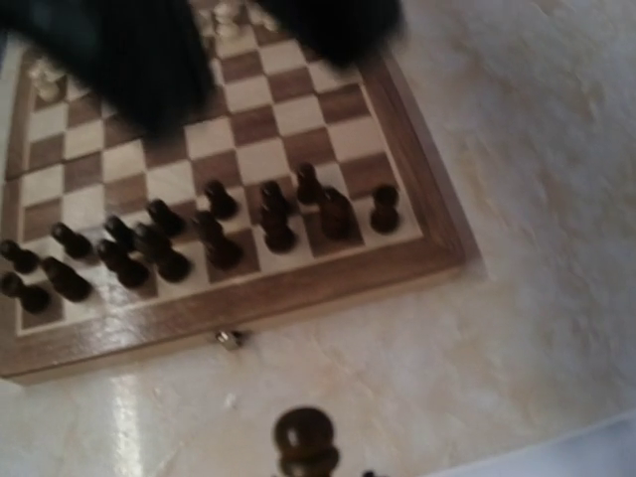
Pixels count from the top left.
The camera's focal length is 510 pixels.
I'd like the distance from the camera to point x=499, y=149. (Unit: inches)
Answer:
13.4 in
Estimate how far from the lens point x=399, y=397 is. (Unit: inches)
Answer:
10.7 in
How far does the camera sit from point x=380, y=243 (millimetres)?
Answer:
288 mm
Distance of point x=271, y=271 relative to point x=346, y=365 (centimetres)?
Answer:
6.8 cm
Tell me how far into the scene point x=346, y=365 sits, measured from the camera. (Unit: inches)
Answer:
11.2 in
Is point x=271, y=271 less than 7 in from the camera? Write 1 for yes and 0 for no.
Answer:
0
